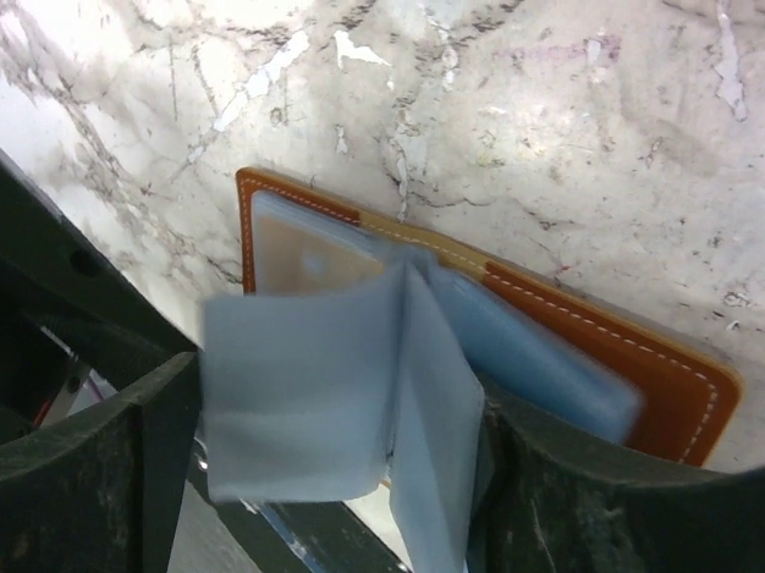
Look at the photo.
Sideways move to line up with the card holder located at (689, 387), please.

Right 3.1 in.

